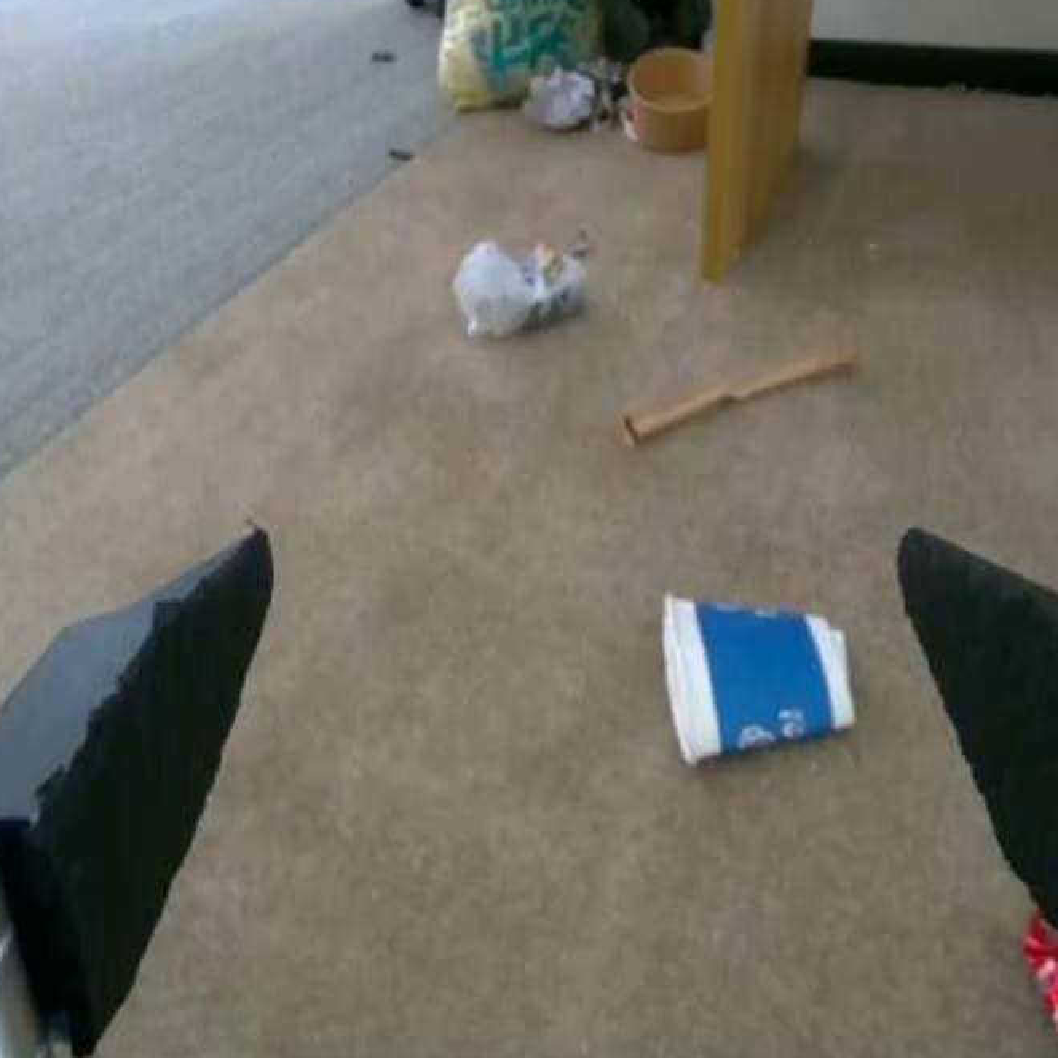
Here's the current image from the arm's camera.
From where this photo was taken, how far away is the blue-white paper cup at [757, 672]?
50.7 cm
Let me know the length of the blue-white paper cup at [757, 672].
12.0 cm
